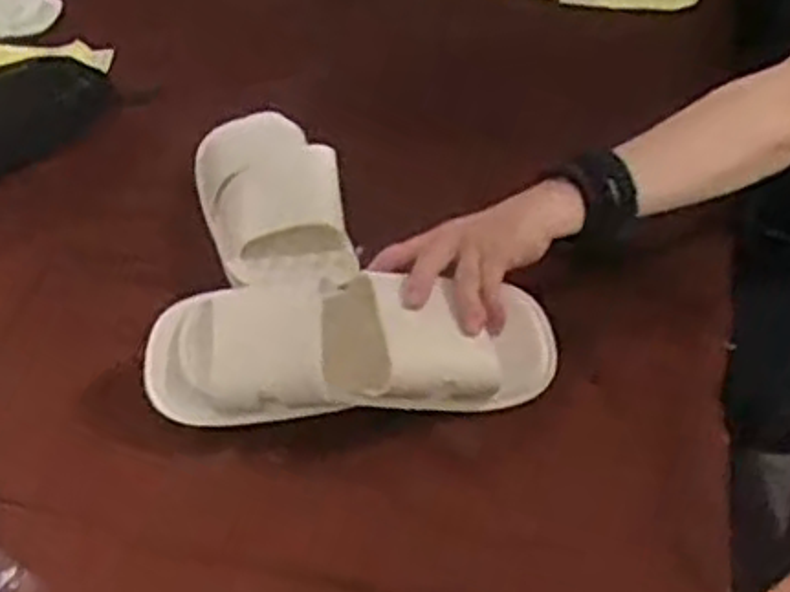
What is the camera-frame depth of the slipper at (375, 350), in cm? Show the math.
Edges: (142, 363), (555, 340)
Physical size parallel to the image plane: about 31.5 cm
Size in pixels = sqrt((555 - 142)^2 + (363 - 340)^2) = 414 px
Focal length: about 1040 px
Distance = focal length * physical size / size in pixels = 1040 * 31.5 / 414 = 79.1 cm
